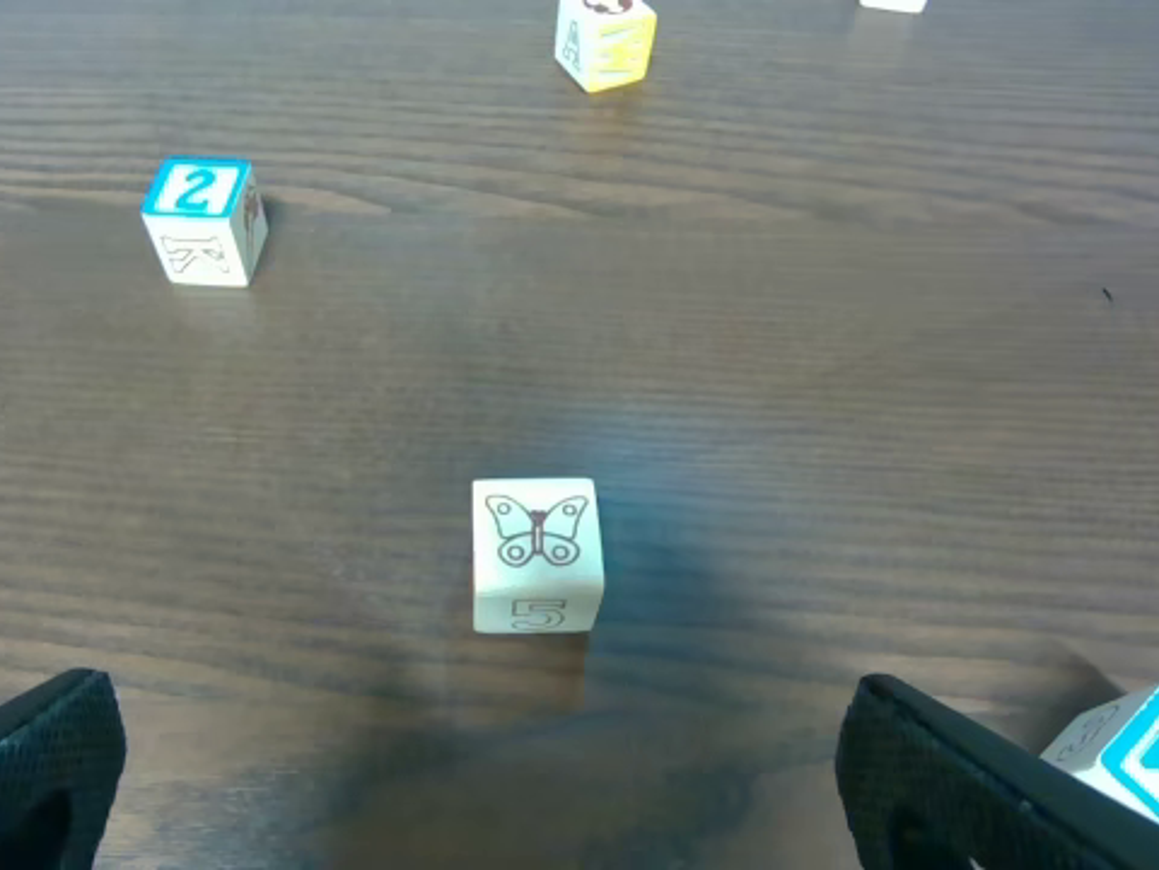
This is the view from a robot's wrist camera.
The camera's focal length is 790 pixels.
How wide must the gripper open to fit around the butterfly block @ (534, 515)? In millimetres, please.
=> ~29 mm.
